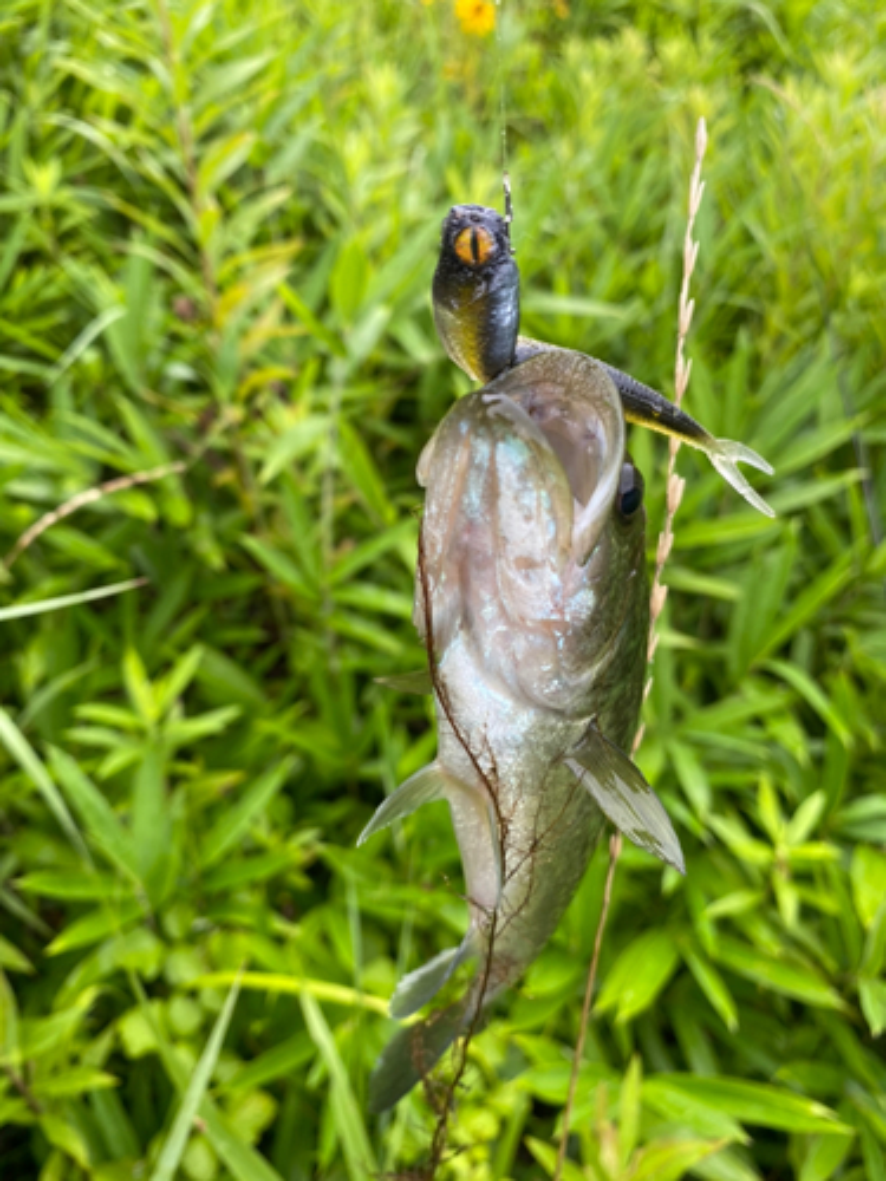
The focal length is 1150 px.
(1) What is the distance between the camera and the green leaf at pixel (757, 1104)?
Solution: Approximately 39.8 centimetres.
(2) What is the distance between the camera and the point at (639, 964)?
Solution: Approximately 44.1 centimetres.
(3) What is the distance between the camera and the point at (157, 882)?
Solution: Approximately 41.1 centimetres.
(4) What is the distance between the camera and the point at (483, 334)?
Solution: Approximately 17.5 centimetres.
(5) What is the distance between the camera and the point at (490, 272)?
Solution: Approximately 16.7 centimetres.
